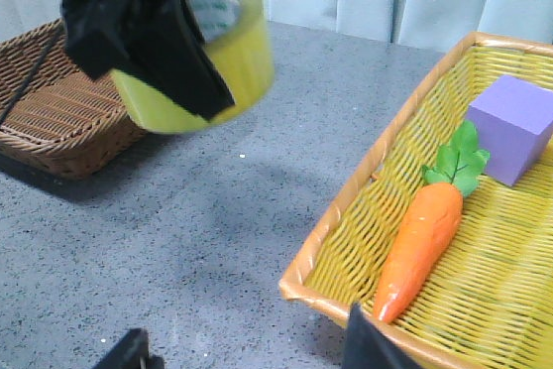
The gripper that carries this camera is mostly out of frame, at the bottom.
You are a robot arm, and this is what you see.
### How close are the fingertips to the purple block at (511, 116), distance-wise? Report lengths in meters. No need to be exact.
About 0.38 metres.

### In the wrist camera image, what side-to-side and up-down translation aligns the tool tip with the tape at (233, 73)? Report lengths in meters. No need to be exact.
It needs 0.01 metres left and 0.05 metres up.

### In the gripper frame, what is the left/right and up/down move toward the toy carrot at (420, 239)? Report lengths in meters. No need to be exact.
It's 0.12 metres right and 0.06 metres down.

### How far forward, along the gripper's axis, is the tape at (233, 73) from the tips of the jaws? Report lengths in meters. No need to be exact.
0.21 metres in the pointing direction.

